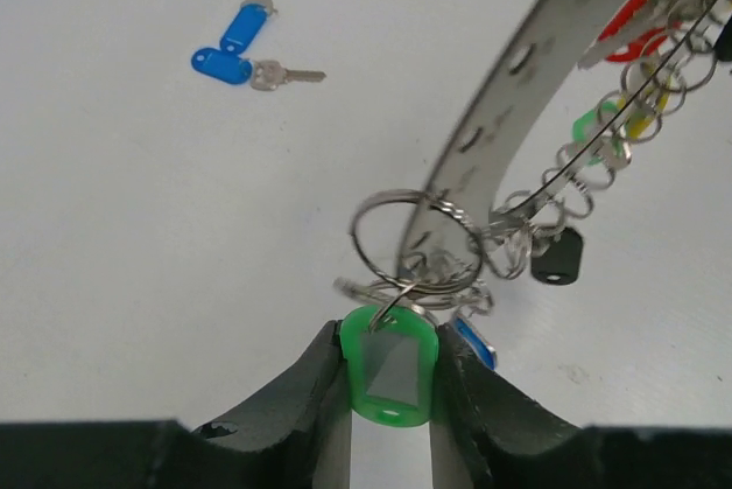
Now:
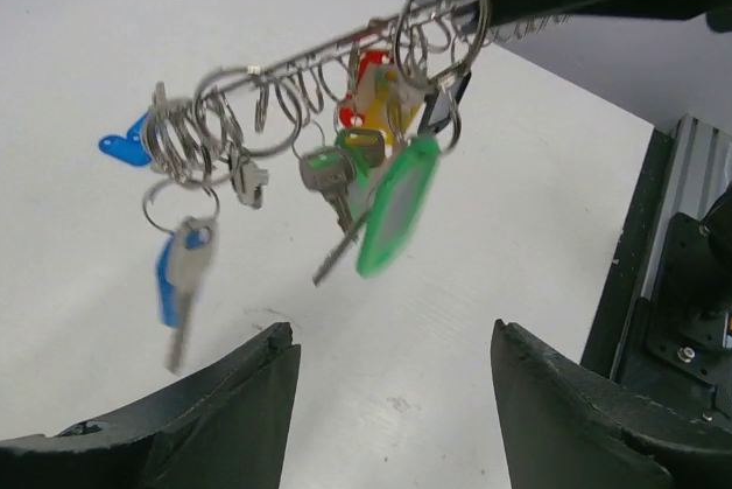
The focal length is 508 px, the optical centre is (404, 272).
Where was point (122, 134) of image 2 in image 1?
[216, 45]
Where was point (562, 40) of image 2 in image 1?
out of view
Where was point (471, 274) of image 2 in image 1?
[666, 191]
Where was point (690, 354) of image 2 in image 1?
out of view
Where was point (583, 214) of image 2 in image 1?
out of view
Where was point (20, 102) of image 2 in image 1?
[105, 20]
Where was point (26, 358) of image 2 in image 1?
[149, 328]
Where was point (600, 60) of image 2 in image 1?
out of view
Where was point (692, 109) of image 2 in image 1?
out of view
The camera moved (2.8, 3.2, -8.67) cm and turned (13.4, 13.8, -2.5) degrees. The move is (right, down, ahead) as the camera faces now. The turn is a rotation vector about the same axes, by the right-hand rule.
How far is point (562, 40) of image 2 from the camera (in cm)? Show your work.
In image 1: out of view, so can't triangulate
Depth: about 65.5 cm
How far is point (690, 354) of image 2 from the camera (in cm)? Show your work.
In image 1: out of view, so can't triangulate
Depth: about 44.4 cm
